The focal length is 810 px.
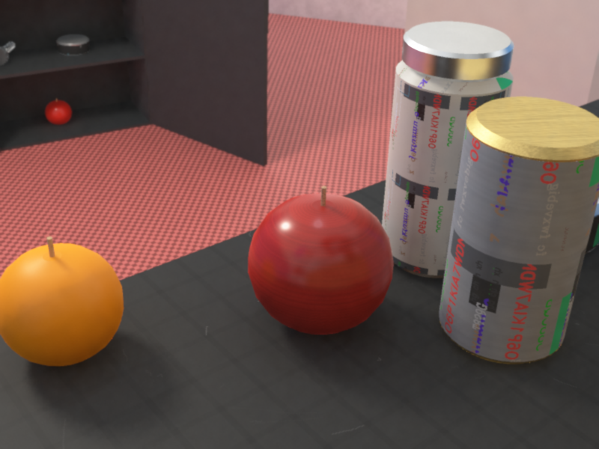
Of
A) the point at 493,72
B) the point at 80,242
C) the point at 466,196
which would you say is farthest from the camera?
the point at 80,242

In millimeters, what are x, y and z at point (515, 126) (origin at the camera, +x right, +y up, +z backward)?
(98, 44, -368)

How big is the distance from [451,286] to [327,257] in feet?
0.230

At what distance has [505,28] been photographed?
5.241 feet

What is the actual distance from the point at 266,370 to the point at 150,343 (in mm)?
64

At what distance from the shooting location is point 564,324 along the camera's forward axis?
1.342 feet

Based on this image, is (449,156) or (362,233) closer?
(362,233)

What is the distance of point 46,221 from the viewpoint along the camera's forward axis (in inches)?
71.50

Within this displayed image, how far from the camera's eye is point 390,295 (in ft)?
1.515

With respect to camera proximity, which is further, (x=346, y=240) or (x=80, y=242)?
(x=80, y=242)

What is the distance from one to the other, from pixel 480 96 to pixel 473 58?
0.020 m

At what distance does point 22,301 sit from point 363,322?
0.176 m

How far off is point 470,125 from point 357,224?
0.073m

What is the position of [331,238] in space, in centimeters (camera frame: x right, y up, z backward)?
(1.5, -0.7, -39.1)

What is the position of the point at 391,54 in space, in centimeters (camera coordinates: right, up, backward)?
(32.4, 59.6, -283.4)

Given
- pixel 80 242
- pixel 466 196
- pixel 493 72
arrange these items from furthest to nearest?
1. pixel 80 242
2. pixel 493 72
3. pixel 466 196

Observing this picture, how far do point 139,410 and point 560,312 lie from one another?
209mm

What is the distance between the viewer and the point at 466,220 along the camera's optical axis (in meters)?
0.388

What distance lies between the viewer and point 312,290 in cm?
39.0

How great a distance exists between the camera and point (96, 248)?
1724 millimetres

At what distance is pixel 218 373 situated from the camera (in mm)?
402

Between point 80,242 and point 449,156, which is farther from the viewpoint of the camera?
point 80,242

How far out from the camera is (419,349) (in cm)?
42.1
